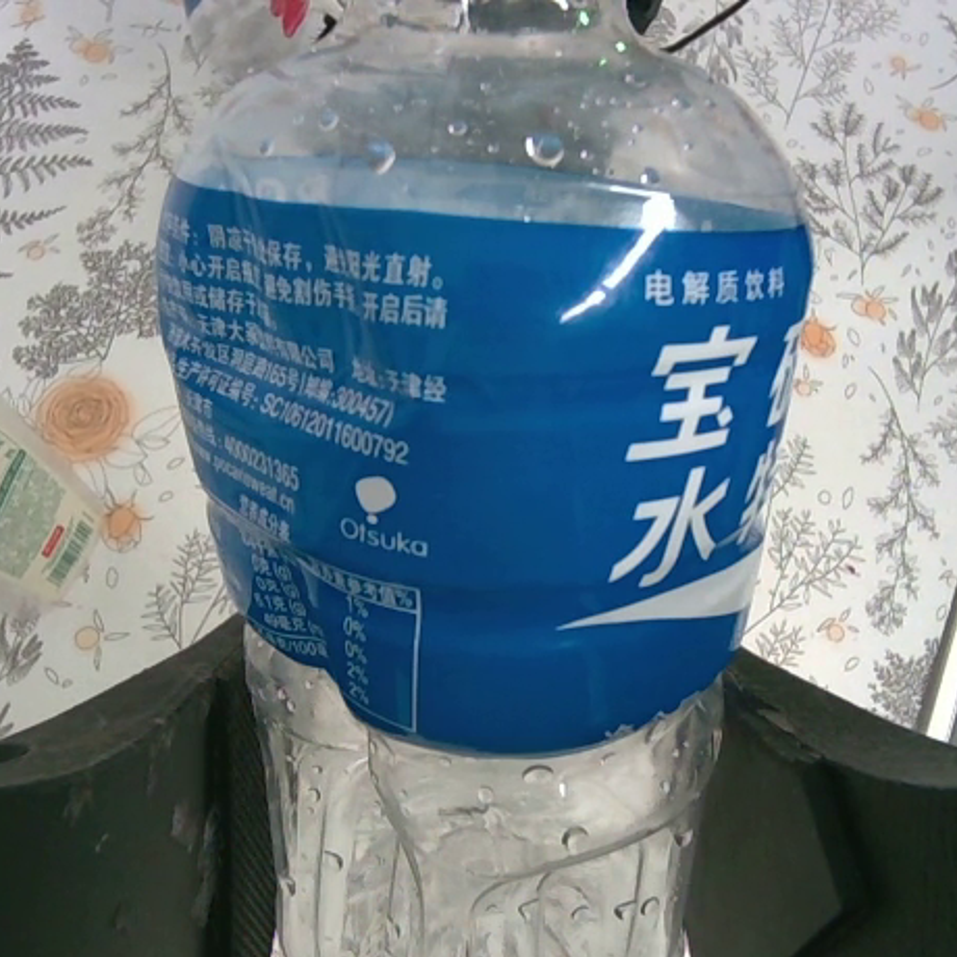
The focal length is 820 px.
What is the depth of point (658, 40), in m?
0.459
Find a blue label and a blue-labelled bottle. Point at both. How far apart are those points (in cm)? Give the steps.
Blue label: pixel (483, 437), depth: about 6.0 cm
Blue-labelled bottle: pixel (483, 250), depth: about 5.7 cm
Gap across the image: about 1.3 cm
Depth gap = 6.0 - 5.7 = 0.3 cm
Total distance = sqrt(gap across the image^2 + depth gap^2) = sqrt(1.3^2 + 0.3^2) = 1.3 cm
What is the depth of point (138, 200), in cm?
39.5
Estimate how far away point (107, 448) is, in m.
0.352
